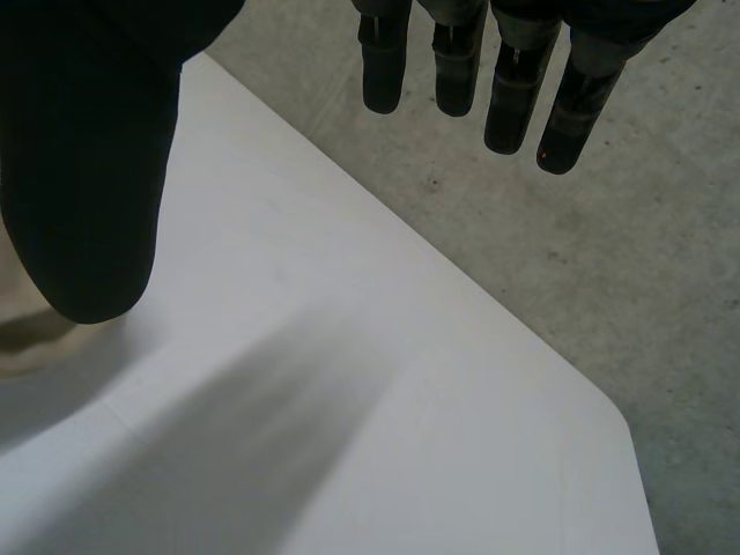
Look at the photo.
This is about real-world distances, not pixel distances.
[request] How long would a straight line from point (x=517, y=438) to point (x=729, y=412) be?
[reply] Roughly 0.399 m.
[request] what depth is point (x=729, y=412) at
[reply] Looks like 0.628 m.
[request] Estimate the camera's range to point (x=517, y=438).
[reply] Around 0.449 m.
